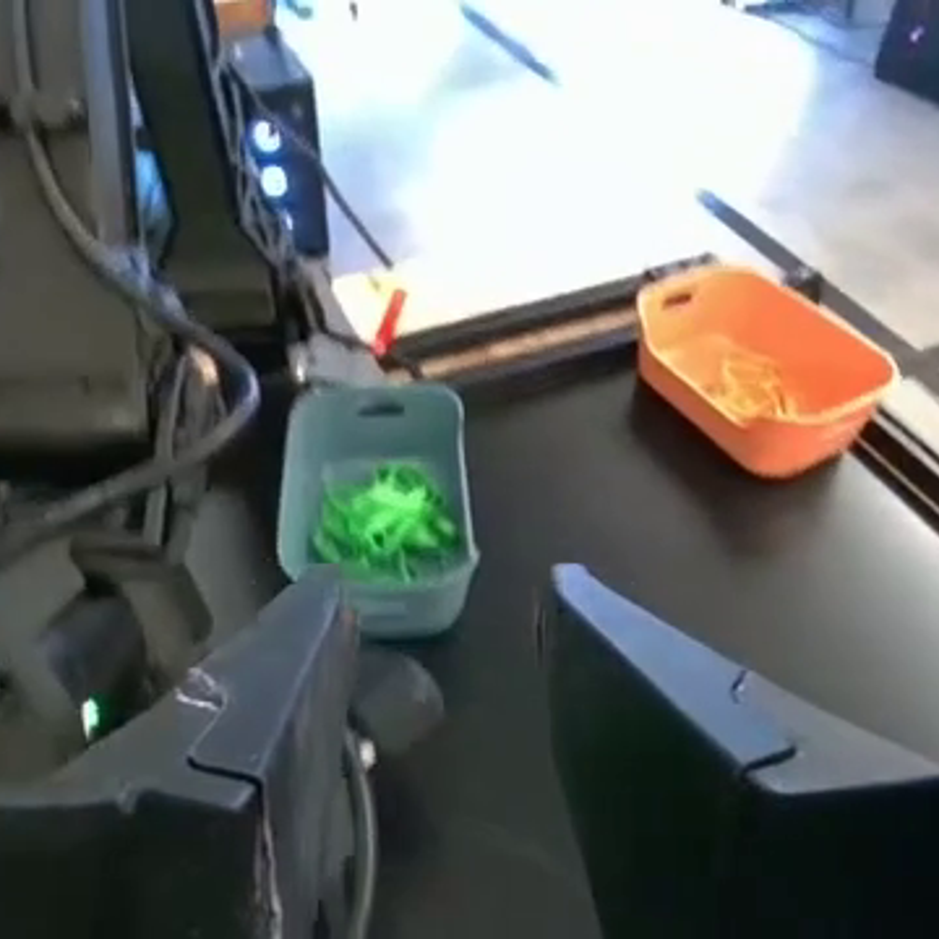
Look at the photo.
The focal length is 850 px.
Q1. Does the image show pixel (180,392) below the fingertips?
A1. no

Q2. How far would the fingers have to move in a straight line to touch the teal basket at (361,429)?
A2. ~437 mm

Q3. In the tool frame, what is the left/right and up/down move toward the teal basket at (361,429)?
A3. 23 mm left, 112 mm down

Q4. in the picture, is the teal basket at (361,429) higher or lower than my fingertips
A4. higher

